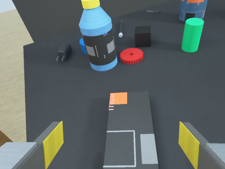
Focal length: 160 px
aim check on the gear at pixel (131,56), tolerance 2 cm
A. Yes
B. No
B. No
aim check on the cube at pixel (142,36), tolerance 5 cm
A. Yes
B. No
B. No
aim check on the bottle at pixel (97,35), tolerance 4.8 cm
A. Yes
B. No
B. No
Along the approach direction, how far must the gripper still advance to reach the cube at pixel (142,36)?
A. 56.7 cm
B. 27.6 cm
B. 27.6 cm
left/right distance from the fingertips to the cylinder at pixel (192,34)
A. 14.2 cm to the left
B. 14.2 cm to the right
B. 14.2 cm to the right
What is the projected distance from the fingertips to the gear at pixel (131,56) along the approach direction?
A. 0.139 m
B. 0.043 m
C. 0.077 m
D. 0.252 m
D. 0.252 m
